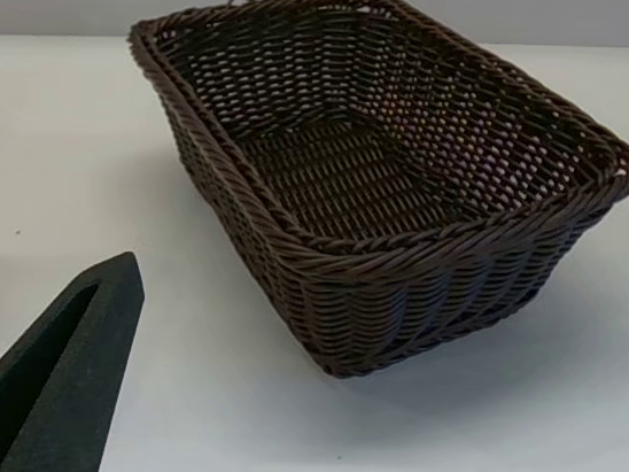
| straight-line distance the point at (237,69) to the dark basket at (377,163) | 123 mm. |
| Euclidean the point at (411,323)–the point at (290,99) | 267 mm. |
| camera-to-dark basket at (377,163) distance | 548 mm. |
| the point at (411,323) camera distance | 372 mm. |
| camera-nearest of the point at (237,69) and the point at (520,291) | The point at (520,291). |
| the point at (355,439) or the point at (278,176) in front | The point at (355,439). |
